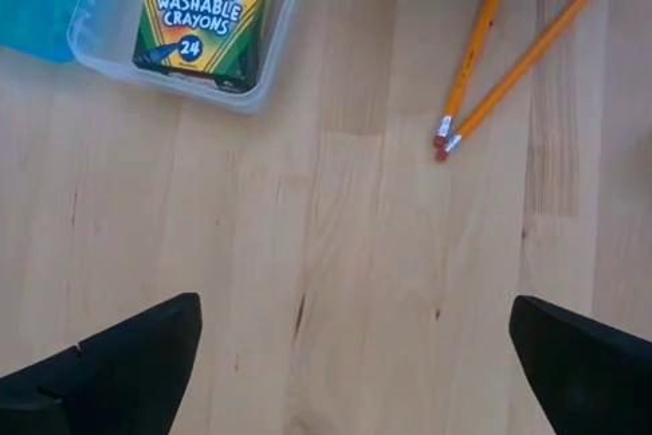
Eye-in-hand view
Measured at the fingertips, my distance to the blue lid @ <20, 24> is 31 cm.
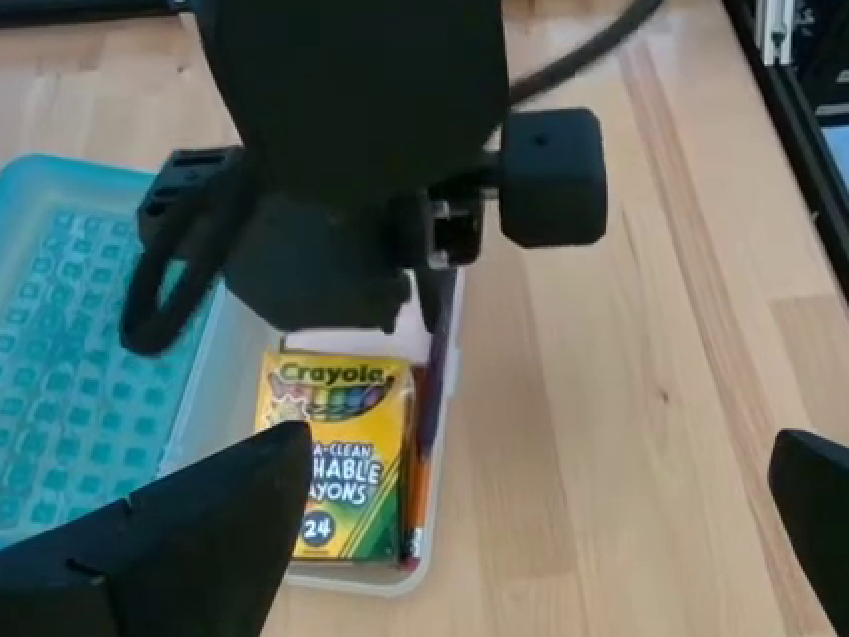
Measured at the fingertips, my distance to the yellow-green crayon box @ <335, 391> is 22 cm.
